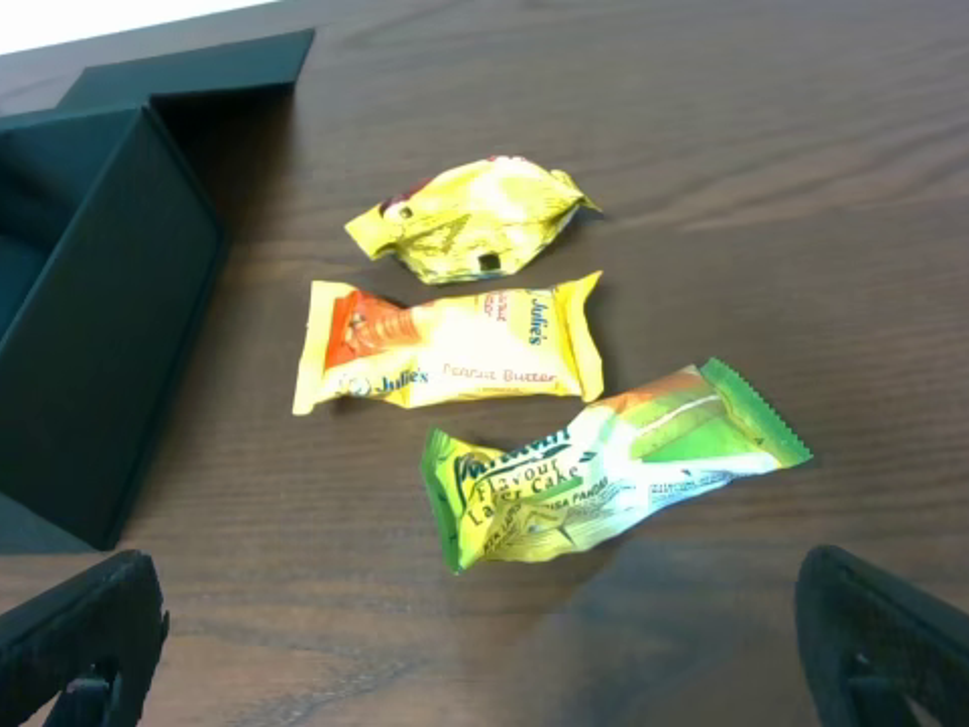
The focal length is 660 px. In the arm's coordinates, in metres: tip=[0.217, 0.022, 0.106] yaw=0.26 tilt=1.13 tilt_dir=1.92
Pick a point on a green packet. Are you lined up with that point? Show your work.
Green packet: at (665, 441)
Spot straight below the gripper: below the image
Error right in the image ≈ 0.046 m
Error up in the image ≈ 0.081 m
Image right, in the arm's axes = (cos(yaw), sin(yaw)) = (cos(0.26), sin(0.26)) = (0.966, 0.257)
Image up, in the arm's axes = (-sin(yaw), cos(yaw)) = (-0.257, 0.966)
Move = error right × image right + error up × image up = 0.046 × (0.966, 0.257) + 0.081 × (-0.257, 0.966) = (0.024, 0.090) m
New position = tip + move = (0.217, 0.022) + (0.024, 0.090) = (0.241, 0.112) m
Distance to move = √(0.024² + 0.090²) = 0.093 m
Lined up (within 0.02 m)? 0.093 ≥ 0.02, so no
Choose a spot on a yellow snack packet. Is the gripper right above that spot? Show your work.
Yellow snack packet: at (489, 344)
Spot straight below the gripper: below the image
Error right in the image ≈ -0.010 m
Error up in the image ≈ 0.132 m
Image right, in the arm's axes = (cos(yaw), sin(yaw)) = (cos(0.26), sin(0.26)) = (0.966, 0.257)
Image up, in the arm's axes = (-sin(yaw), cos(yaw)) = (-0.257, 0.966)
Move = error right × image right + error up × image up = -0.010 × (0.966, 0.257) + 0.132 × (-0.257, 0.966) = (-0.044, 0.125) m
New position = tip + move = (0.217, 0.022) + (-0.044, 0.125) = (0.173, 0.147) m
Distance to move = √((-0.044)² + 0.125²) = 0.133 m
Lined up (within 0.02 m)? 0.133 ≥ 0.02, so no
